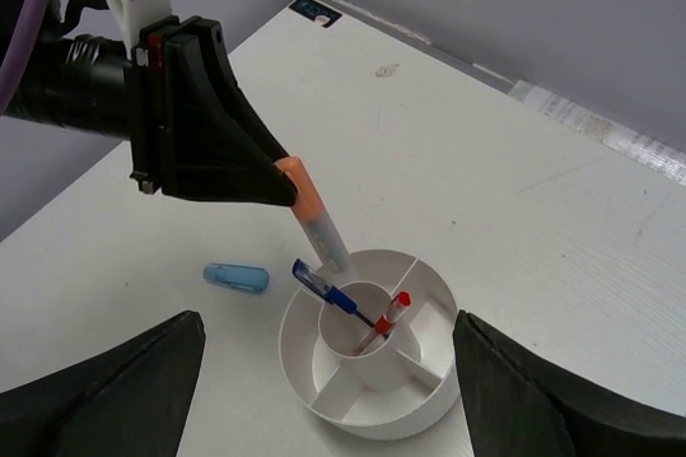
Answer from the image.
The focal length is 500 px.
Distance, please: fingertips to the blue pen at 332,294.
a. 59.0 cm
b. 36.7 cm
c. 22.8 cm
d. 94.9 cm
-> c.
